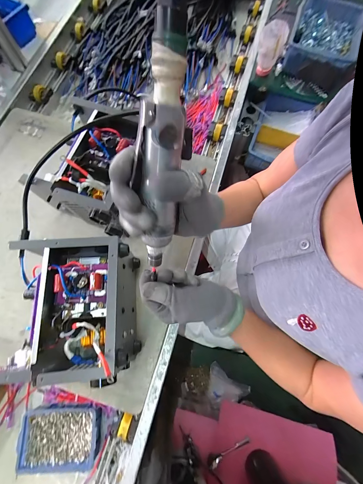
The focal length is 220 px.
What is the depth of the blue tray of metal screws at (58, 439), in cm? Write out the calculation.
Edge pixels: (18, 439), (100, 439)
True size across the line of sight ≈ 16.6 cm
Size in the image = 100 − 18 = 82 px
Distance from the camera = focal length × true size / size in the image = 220 × 16.6 / 82 = 44.5 cm
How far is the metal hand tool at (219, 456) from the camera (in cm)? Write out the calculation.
Edge pixels: (208, 468), (248, 437)
True size across the line of sight ≈ 16.0 cm
Size in the image = √((248 − 208)² + (468 − 437)²) = 51 px
Distance from the camera = focal length × true size / size in the image = 220 × 16.0 / 51 = 69.0 cm
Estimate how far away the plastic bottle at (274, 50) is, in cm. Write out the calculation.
Edge pixels: (279, 19), (261, 76)
True size across the line of sight ≈ 16.4 cm
Size in the image = √((279 − 261)² + (76 − 19)²) = 60 px
Distance from the camera = focal length × true size / size in the image = 220 × 16.4 / 60 = 60.1 cm
